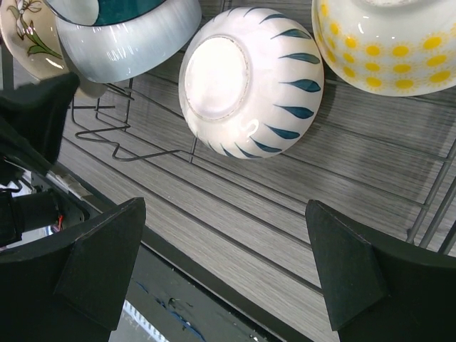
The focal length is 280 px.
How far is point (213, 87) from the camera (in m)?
0.183
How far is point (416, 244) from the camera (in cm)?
19.5
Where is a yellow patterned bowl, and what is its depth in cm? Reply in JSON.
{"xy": [392, 48], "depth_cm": 13.0}
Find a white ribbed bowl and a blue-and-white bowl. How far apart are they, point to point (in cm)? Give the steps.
White ribbed bowl: at (115, 53), depth ≈ 18.9 cm
Blue-and-white bowl: at (252, 78), depth ≈ 16.9 cm
Difference in the image plane ≈ 9.5 cm
Depth difference = 18.9 - 16.9 = 2.0 cm
Distance = √(difference in the image plane² + depth difference²) = √(9.5² + 2.0²) = 9.7 cm
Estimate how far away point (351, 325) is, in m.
0.094
